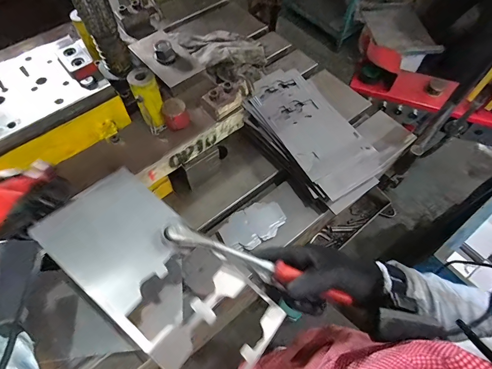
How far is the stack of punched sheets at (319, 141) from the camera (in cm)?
63.3
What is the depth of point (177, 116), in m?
0.501
